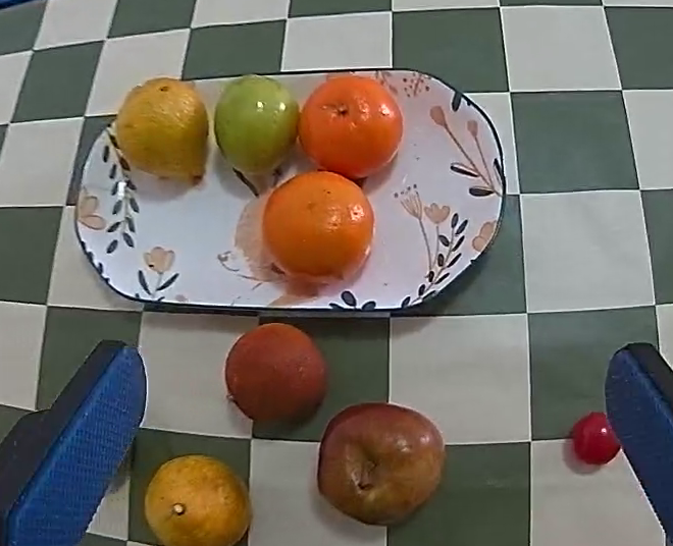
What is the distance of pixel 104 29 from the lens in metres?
0.483

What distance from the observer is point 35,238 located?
43.4cm

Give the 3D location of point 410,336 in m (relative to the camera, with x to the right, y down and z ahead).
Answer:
(0.043, 0.038, 0.368)

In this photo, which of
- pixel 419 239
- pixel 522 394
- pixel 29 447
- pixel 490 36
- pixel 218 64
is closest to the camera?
pixel 29 447

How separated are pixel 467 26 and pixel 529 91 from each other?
0.069 metres

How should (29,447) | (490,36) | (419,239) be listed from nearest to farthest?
(29,447) < (419,239) < (490,36)

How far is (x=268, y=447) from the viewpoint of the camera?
0.363 metres

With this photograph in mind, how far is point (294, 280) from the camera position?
376mm

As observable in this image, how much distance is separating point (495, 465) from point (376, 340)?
0.101 m

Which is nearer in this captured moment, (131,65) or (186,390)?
(186,390)

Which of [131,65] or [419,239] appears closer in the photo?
[419,239]

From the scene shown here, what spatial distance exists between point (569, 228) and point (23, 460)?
348 mm

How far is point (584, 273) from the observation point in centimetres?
35.9

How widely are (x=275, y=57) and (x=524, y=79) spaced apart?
0.181 m

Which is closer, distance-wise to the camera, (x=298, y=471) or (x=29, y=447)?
(x=29, y=447)

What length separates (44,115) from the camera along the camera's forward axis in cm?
46.7

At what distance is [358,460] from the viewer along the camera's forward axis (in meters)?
0.303

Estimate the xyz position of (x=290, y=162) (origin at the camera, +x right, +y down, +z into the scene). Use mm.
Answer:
(-30, -71, 400)

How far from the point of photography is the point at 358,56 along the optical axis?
428mm

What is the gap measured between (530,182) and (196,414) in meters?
0.253

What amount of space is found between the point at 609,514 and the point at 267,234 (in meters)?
0.253

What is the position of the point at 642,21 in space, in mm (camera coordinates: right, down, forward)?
(227, -180, 396)

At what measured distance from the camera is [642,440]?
9.2 cm
